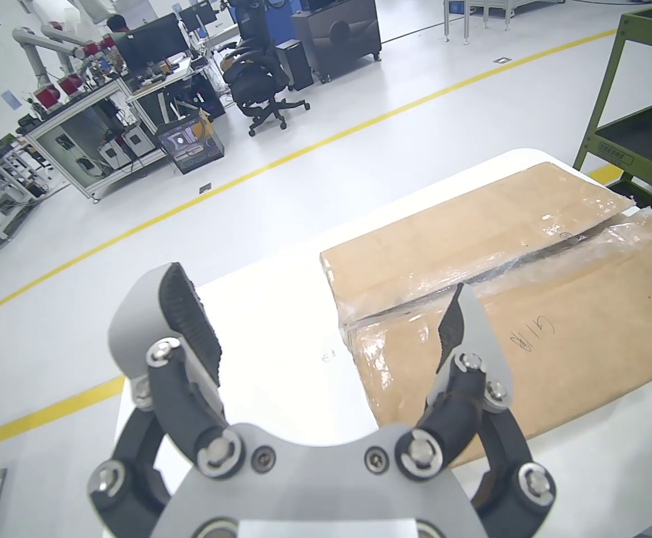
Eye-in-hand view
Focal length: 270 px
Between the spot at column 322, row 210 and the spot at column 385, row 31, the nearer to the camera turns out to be the spot at column 322, row 210.
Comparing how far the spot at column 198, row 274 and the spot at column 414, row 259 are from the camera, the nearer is the spot at column 414, row 259.
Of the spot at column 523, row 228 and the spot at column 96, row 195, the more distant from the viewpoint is the spot at column 96, row 195.
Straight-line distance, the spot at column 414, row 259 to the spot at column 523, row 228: 0.11 m.
